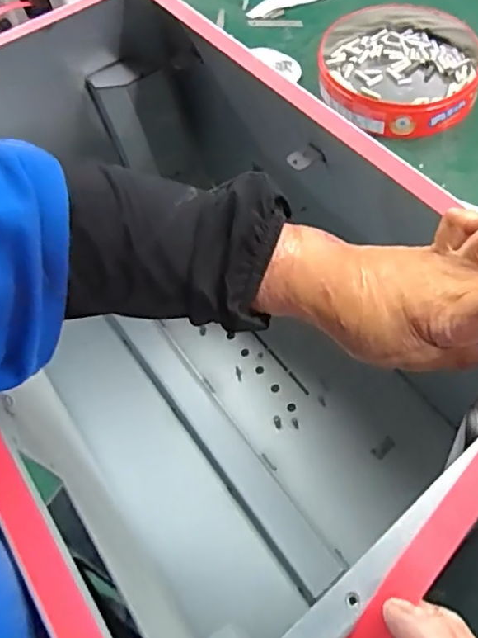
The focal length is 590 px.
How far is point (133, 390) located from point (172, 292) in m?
0.362

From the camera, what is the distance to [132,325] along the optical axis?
713mm

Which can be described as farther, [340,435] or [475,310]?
[340,435]

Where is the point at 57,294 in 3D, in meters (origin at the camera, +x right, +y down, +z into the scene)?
(-0.097, -0.018, 0.339)

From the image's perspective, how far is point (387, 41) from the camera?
0.875 m

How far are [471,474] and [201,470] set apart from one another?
401 mm

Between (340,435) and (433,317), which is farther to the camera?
(340,435)

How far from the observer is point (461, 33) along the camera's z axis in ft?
2.754

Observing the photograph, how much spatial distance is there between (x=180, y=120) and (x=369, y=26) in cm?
47.0

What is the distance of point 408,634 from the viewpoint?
9.60 inches

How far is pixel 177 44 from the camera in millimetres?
548

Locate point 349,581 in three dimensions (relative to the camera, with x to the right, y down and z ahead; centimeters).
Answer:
(5.0, 10.9, 27.6)

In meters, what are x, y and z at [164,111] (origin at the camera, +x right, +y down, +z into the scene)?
(-0.078, -0.227, 0.614)

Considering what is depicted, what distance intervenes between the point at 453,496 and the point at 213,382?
41.7cm

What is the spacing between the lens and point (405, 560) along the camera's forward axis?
267 millimetres

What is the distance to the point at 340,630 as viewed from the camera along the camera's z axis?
0.881 ft

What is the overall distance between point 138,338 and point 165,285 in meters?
0.374

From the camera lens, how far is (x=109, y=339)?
0.708 m

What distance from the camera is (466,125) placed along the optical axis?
0.787m

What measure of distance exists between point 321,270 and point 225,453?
1.140ft
